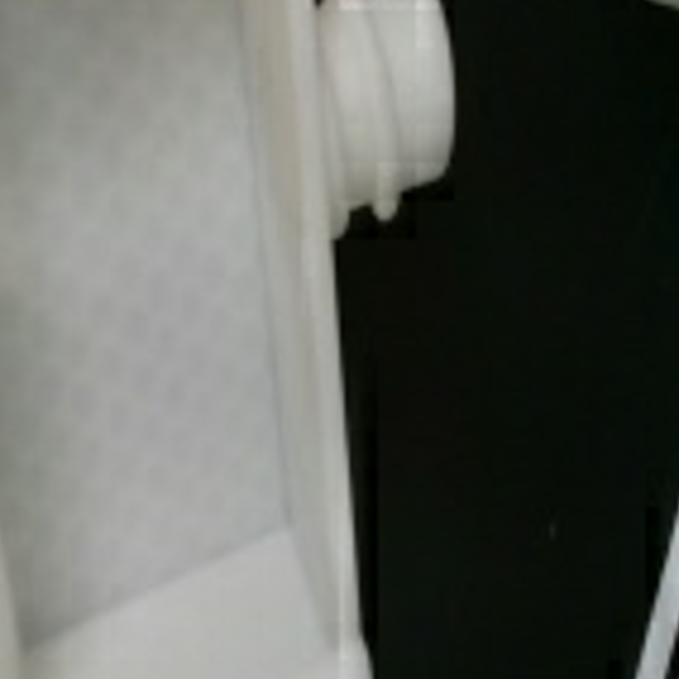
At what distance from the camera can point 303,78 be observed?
0.388 feet

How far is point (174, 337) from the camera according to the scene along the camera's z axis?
0.528 feet

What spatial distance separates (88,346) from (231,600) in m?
0.04

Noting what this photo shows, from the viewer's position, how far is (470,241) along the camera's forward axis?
18.1cm

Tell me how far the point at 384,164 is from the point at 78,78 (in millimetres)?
60

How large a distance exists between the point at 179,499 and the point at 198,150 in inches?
1.71

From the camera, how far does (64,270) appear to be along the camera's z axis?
0.15 meters

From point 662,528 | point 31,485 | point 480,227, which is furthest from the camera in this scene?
point 662,528

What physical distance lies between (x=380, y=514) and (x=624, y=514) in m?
0.08

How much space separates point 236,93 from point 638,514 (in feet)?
0.44

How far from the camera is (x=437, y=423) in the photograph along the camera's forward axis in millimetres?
187

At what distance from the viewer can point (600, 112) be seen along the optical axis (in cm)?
18.6

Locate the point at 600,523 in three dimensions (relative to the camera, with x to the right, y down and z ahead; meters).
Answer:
(0.074, 0.029, 0.209)

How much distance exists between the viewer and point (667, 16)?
0.19m

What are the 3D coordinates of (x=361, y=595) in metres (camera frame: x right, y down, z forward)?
(0.005, 0.036, 0.189)

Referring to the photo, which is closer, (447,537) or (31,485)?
(31,485)

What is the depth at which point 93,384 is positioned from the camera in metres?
0.16

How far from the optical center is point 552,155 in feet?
0.60

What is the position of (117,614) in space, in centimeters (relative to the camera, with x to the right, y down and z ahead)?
(-4.8, 3.3, 16.6)

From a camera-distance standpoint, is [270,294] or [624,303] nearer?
[270,294]

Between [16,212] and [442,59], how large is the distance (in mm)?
81

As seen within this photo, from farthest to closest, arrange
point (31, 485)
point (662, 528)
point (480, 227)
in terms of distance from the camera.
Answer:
point (662, 528) → point (480, 227) → point (31, 485)

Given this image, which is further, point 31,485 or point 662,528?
point 662,528
